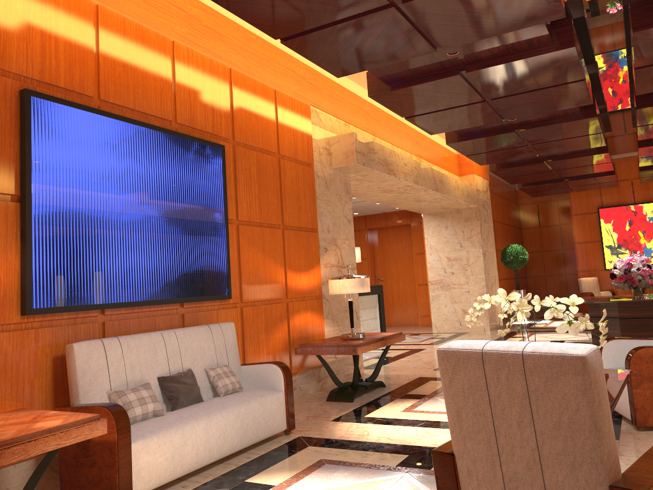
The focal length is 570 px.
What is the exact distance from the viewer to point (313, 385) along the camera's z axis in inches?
255

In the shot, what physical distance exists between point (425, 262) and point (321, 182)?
26.1 feet

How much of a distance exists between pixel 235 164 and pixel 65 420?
10.5 feet

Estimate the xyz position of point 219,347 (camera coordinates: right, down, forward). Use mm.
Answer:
(-876, 1024, 4632)

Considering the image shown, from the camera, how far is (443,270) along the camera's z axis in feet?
42.5

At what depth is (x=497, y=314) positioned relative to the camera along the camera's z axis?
13158 millimetres

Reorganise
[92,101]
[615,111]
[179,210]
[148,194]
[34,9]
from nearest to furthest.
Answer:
1. [34,9]
2. [92,101]
3. [148,194]
4. [179,210]
5. [615,111]

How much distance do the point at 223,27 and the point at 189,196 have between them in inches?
76.5

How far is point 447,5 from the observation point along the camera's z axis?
4373mm

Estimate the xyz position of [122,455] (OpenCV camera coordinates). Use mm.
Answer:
(-1144, 1307, 3164)

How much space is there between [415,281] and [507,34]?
32.9ft

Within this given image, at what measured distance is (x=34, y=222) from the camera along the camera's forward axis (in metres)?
3.60

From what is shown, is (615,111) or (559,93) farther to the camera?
(615,111)

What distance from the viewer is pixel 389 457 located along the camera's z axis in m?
3.87

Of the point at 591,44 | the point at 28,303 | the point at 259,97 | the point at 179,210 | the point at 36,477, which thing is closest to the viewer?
the point at 36,477

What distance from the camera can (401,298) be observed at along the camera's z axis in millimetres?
15175

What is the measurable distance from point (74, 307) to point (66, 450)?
0.90 metres

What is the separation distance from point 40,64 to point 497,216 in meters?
13.7

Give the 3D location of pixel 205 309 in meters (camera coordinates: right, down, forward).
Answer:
(-1.08, 0.77, 5.00)

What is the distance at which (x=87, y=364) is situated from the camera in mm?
3572

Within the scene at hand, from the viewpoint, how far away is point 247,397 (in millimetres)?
4320

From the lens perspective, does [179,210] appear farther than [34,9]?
Yes

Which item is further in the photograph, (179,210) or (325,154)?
(325,154)
